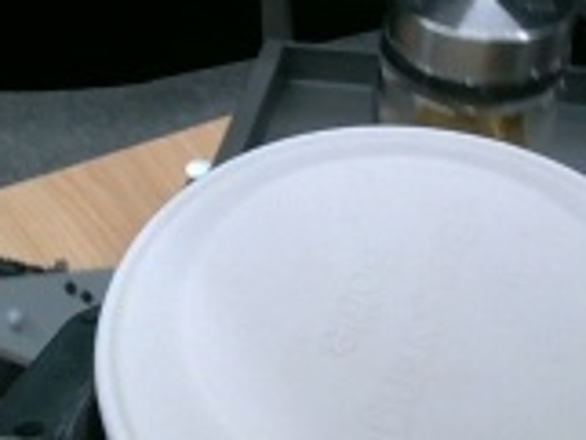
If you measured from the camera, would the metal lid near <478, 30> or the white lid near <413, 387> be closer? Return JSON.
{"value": "white lid"}
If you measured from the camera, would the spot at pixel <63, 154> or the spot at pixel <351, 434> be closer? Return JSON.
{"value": "spot at pixel <351, 434>"}
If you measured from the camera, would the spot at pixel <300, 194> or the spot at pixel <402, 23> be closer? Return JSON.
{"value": "spot at pixel <300, 194>"}
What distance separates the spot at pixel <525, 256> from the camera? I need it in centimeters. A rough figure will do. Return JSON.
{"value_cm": 8}
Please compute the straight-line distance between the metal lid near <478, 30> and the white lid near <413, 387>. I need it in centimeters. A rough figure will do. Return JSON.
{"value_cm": 18}
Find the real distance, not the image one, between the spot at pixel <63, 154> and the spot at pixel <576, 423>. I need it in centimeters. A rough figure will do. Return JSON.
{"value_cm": 158}
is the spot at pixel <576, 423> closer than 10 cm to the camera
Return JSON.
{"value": true}
